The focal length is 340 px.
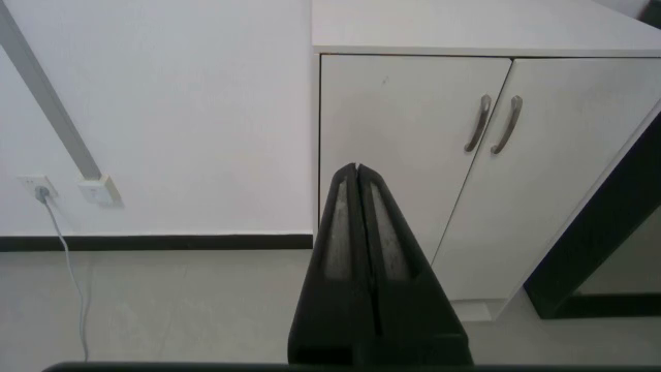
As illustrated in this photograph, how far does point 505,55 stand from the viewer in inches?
15.41

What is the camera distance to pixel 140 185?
33.34 inches

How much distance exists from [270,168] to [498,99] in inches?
21.20

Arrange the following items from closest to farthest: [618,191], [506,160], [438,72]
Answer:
[438,72] < [506,160] < [618,191]

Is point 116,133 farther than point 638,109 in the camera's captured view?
Yes

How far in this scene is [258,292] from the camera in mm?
930

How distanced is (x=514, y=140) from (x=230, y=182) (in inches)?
24.97

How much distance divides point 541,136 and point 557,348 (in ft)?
2.256

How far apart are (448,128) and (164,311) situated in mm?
840

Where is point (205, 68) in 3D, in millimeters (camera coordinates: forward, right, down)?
(656, -243, -237)

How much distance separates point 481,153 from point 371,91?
198mm

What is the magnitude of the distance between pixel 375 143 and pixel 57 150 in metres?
0.750

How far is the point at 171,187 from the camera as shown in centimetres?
85.7

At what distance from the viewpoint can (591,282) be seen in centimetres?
79.5

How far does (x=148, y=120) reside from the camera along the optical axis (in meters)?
0.724

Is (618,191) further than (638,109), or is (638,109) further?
(618,191)

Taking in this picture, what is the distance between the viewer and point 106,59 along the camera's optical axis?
0.635m

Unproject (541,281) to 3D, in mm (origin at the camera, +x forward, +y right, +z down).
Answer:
(896, 561, 241)

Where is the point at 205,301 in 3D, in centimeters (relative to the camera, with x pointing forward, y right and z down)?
(91.1, -33.8, 29.7)

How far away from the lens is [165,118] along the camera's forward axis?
72.4 centimetres

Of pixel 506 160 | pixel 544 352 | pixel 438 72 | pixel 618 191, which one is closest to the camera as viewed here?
pixel 438 72

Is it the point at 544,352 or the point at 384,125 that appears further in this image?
the point at 544,352

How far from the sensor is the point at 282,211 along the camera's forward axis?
93.2cm
